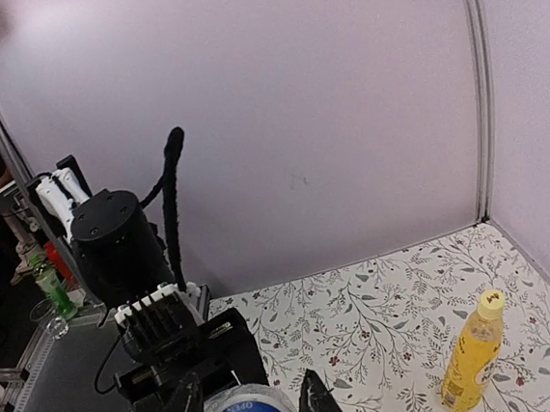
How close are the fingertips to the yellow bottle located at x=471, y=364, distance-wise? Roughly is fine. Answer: 35 cm
